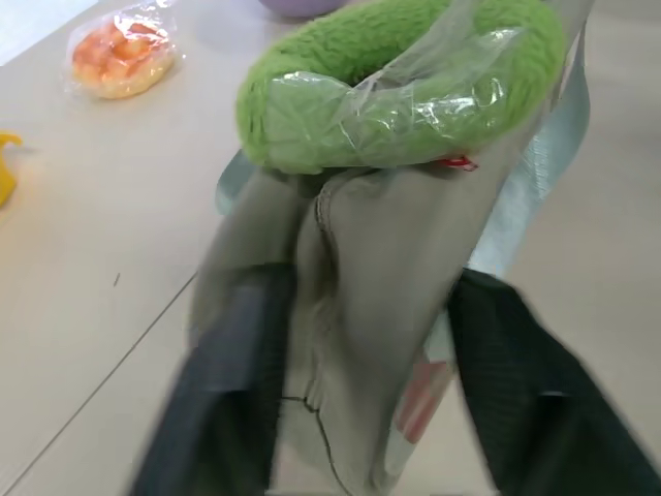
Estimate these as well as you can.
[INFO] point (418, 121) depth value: 8 cm.
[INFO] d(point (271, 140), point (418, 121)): 4 cm.
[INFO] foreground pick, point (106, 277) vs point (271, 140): Point (271, 140).
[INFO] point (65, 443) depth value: 23 cm.
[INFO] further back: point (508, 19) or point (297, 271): Point (297, 271).
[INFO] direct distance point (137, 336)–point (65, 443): 7 cm.
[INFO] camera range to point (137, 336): 26 cm.
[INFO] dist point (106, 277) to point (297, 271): 23 cm.
